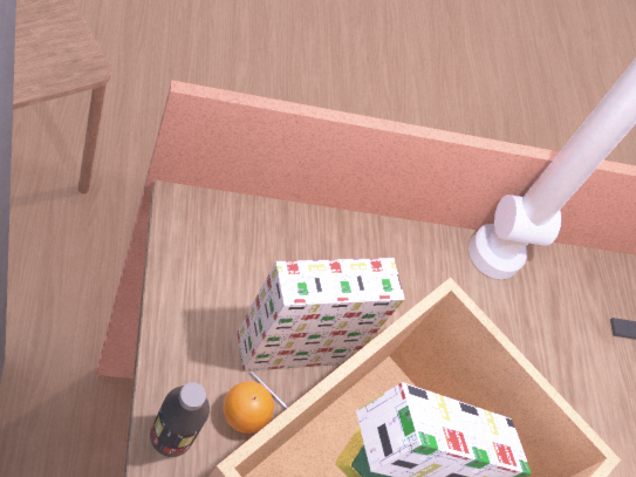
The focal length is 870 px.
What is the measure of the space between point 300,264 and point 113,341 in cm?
87.5

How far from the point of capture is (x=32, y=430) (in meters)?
1.881

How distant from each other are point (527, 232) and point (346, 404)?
1.263ft

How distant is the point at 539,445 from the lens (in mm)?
1151

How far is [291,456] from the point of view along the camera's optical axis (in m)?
1.176

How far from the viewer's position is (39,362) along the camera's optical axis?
196.1 cm

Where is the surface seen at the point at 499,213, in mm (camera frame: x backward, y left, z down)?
(-1379, -286, -39)

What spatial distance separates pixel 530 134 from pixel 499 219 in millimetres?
1538

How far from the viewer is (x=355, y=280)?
1.096 meters

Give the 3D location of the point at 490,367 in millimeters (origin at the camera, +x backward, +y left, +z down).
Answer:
(-1145, -224, 168)

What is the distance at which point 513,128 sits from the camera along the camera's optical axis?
2820mm

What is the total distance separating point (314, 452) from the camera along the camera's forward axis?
118.9 cm

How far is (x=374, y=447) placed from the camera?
942 millimetres

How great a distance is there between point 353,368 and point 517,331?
46.7 centimetres

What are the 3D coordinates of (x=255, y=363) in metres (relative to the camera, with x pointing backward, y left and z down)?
(-1.203, 0.085, 0.172)

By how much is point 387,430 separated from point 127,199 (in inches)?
57.41

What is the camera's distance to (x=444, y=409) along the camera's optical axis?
3.201ft
